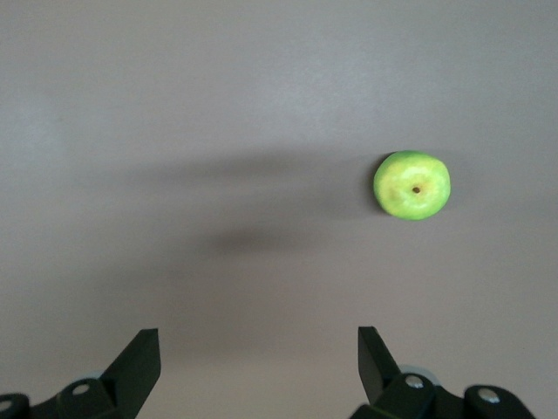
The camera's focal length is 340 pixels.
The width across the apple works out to 3.2 inches.
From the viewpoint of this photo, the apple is 14.3 inches away.
